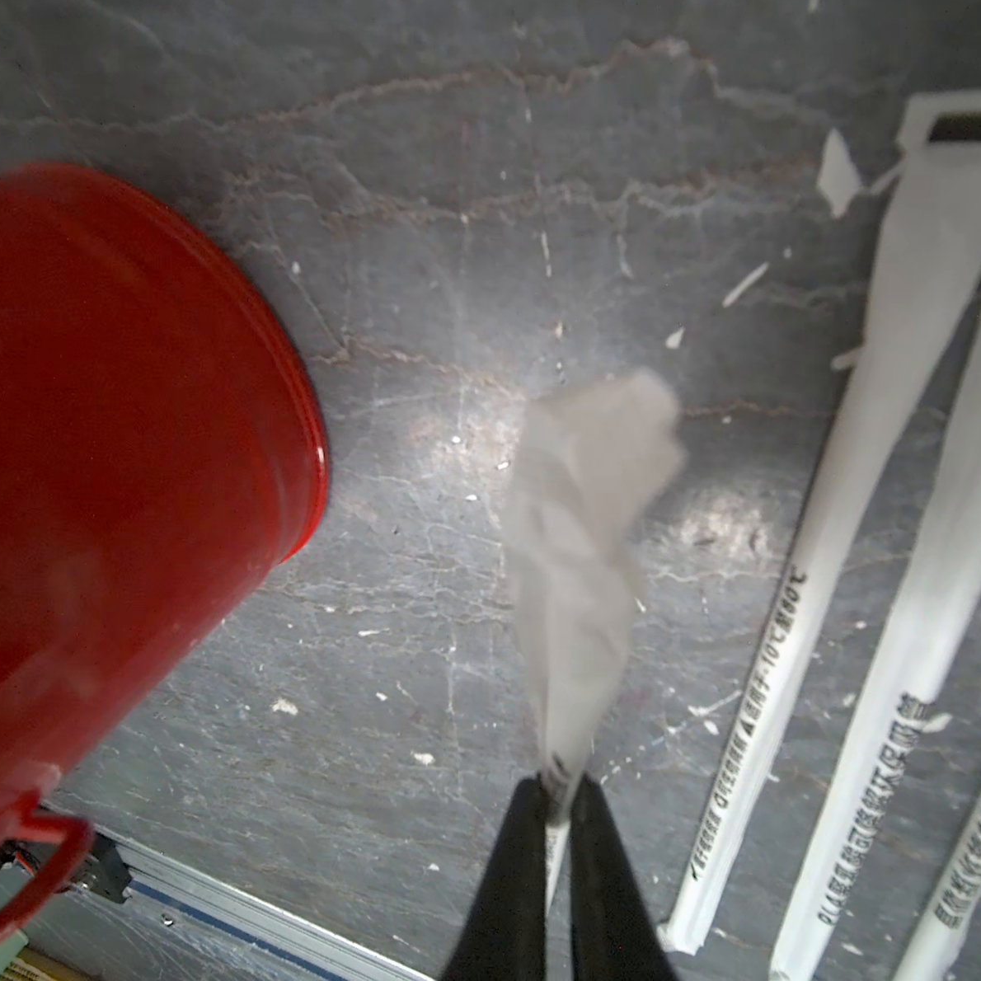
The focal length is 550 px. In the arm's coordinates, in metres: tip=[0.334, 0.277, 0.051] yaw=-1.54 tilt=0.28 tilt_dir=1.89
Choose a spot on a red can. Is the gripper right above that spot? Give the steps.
Red can: pixel (69, 471)
Where the gripper would land: (612, 639)
Error right in the picture ~ -0.072 m
Error up in the picture ~ 0.053 m
Picture right, in the arm's axes = (cos(yaw), sin(yaw)) = (cos(-1.54), sin(-1.54)) = (0.031, -1.000)
Picture up, in the arm's axes = (-sin(yaw), cos(yaw)) = (1.000, 0.031)
Move = error right * picture right + error up * picture up = -0.072 * (0.031, -1.000) + 0.053 * (1.000, 0.031) = (0.051, 0.074) m
New position = tip + move = (0.334, 0.277) + (0.051, 0.074) = (0.385, 0.351) m
Length of the move = sqrt(0.051**2 + 0.074**2) = 0.090 m
Lined up (within 0.02 m)? 0.090 >= 0.02, so no
